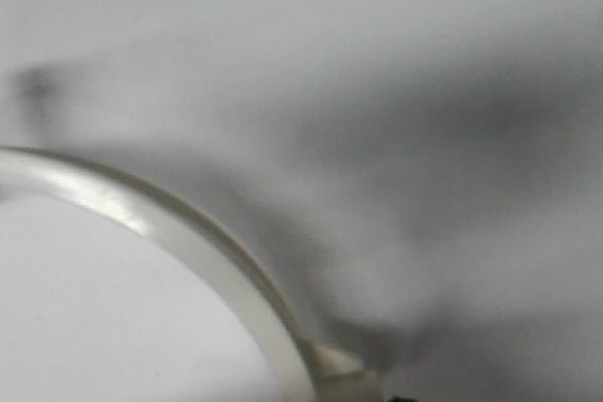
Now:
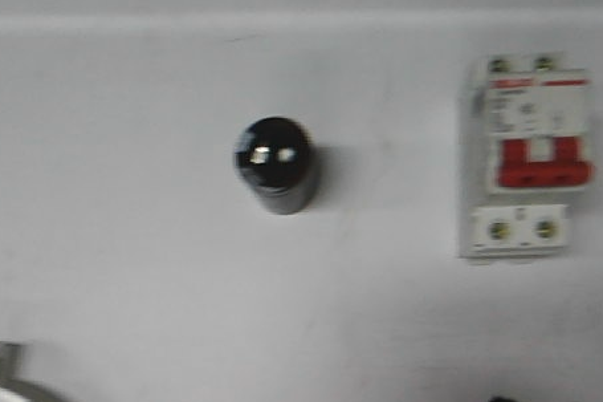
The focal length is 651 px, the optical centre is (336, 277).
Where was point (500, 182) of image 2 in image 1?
out of view
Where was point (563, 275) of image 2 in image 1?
out of view
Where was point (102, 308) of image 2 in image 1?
out of view
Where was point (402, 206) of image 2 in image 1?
out of view
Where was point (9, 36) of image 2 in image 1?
out of view
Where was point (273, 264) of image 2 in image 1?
out of view
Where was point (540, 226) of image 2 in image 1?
out of view
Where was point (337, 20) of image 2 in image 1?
out of view
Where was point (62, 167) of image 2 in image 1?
out of view
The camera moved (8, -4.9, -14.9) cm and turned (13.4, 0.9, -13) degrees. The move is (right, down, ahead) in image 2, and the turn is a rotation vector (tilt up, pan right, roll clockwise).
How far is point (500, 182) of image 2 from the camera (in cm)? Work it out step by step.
Match in image 1: out of view, so can't triangulate
Depth ≈ 22.5 cm
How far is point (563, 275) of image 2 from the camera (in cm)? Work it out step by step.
Match in image 1: out of view, so can't triangulate
Depth ≈ 29.0 cm
